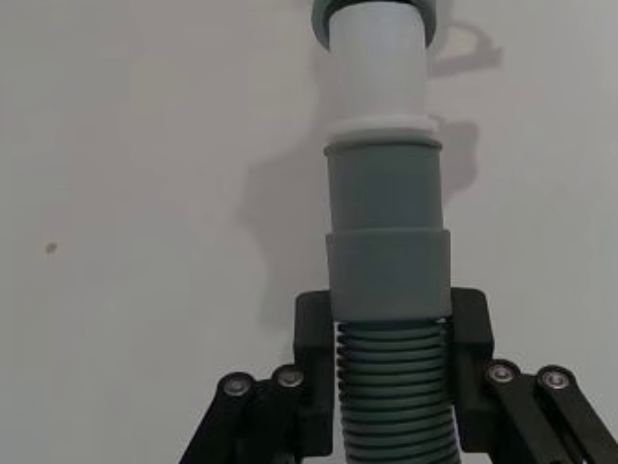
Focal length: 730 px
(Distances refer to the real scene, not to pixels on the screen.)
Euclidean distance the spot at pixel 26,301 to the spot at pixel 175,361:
3 inches
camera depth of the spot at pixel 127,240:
13 inches
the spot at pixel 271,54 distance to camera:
15 inches
